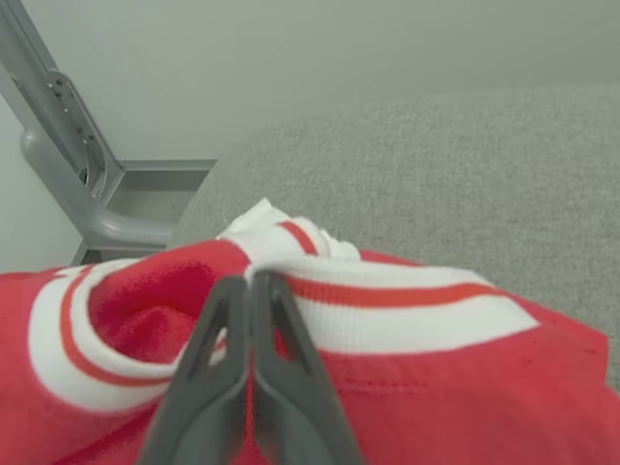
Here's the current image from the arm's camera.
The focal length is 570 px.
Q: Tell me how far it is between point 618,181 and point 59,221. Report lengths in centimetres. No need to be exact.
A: The distance is about 59 cm.
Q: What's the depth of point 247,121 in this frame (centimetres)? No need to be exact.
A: That's 71 cm.
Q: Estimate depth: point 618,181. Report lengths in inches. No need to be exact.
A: About 10 in.
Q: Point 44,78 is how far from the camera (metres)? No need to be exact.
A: Its depth is about 0.65 m.
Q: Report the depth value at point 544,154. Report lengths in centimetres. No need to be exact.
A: Maybe 28 cm.
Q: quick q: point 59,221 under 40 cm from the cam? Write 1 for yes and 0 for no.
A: 0
